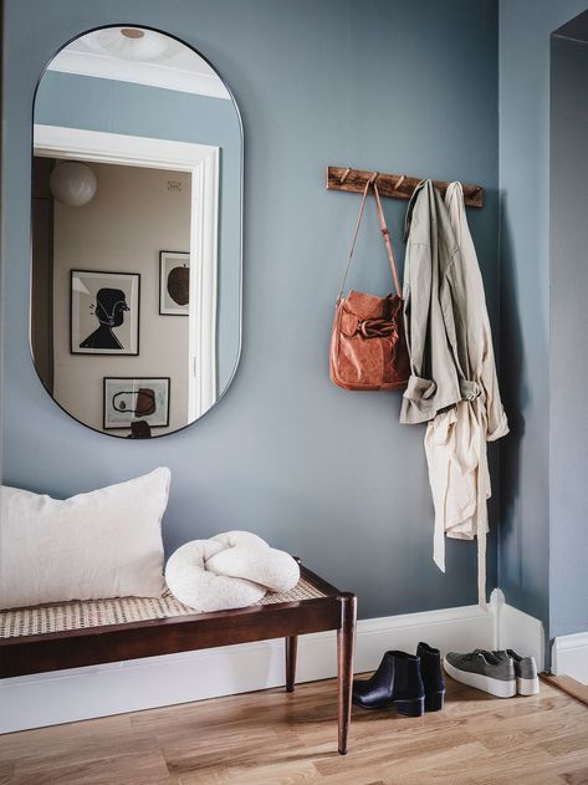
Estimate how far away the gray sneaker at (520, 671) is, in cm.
212.7
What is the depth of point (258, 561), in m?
1.771
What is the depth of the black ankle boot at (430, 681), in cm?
203.5
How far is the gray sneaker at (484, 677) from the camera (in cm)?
216.2
